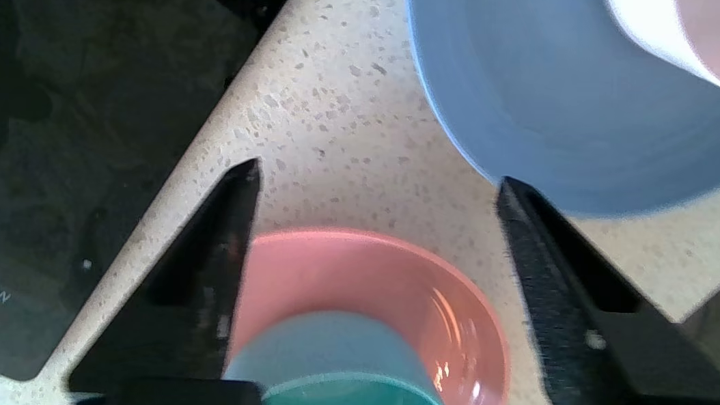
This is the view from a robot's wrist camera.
<question>How far apart are the surface at x=63, y=69 and the surface at x=26, y=17 in real space, point to point? Roughly is fine.</question>
<answer>2 centimeters</answer>
<question>the surface at x=287, y=264 further than 10 centimeters from cam
True or false?</question>
<answer>True</answer>
<question>Estimate the distance that separates the surface at x=174, y=1 and the surface at x=22, y=5. Roughly is fine.</question>
<answer>5 centimeters</answer>
<question>Say which is nearer to the lens: the surface at x=174, y=1 or the surface at x=212, y=154.</question>
<answer>The surface at x=174, y=1</answer>
<question>Please identify which of the surface at x=381, y=261 and the surface at x=63, y=69 is nearest the camera.</question>
<answer>The surface at x=63, y=69</answer>
<question>35 centimeters — is the surface at x=22, y=5 closer than that to the camera? True or false?</question>
<answer>True</answer>
